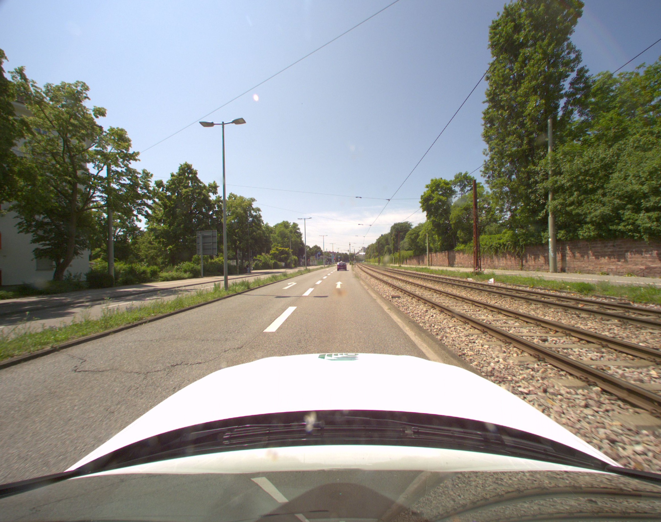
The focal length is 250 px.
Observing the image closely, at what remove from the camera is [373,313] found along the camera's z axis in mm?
7077

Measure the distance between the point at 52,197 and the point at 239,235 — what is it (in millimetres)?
33612

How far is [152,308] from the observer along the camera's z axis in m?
7.24

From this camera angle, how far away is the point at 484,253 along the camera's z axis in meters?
25.9

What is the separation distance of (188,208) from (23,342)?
127 feet

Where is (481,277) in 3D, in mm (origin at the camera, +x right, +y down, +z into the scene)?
(9339, 1151, 15732)

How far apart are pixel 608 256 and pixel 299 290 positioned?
17.1 metres

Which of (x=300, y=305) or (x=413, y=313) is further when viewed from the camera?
(x=300, y=305)

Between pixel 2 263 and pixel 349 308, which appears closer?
pixel 349 308

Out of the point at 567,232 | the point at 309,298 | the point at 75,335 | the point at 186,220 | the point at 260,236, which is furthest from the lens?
the point at 260,236

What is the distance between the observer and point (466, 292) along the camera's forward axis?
10.3 meters

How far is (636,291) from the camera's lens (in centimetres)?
789

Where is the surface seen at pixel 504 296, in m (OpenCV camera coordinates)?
(5.90, 1.27, 8.62)

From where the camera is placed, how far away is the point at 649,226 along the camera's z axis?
37.2 feet

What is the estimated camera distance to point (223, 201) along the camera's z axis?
12380mm

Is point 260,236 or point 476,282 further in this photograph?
point 260,236

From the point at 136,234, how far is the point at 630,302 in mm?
66432

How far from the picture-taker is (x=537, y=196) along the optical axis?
1756 cm

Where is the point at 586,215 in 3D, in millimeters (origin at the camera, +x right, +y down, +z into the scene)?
(14792, -2544, 14531)

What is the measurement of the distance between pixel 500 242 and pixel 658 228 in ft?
37.7

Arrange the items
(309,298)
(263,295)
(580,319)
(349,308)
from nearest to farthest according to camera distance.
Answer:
(580,319)
(349,308)
(309,298)
(263,295)

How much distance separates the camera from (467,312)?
6.59 metres

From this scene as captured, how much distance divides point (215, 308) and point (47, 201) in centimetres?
1292
